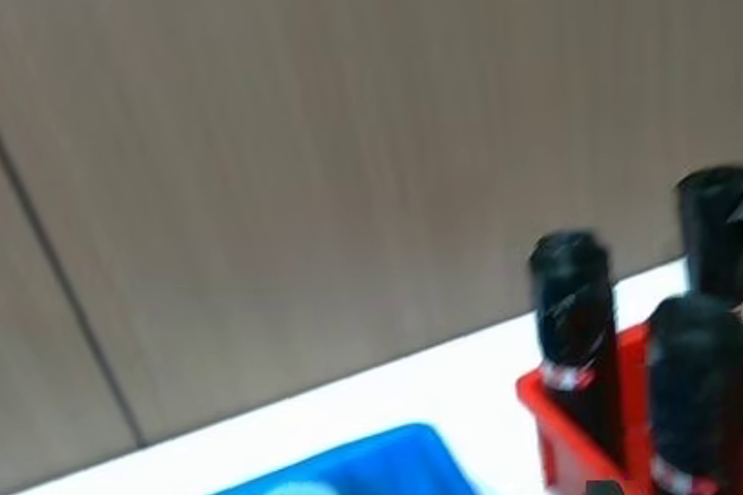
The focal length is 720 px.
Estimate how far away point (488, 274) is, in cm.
57.8
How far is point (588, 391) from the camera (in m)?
0.37
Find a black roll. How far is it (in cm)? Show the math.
Location: (570, 262)
Edges: (543, 354), (616, 346)
Apparent size = sqrt((616 - 543)**2 + (354 - 346)**2) = 73 px
Actual size ~ 3.7 cm
Distance from the camera = focal length * actual size / apparent size = 720 * 3.7 / 73 = 36.5 cm
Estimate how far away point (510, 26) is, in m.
0.50
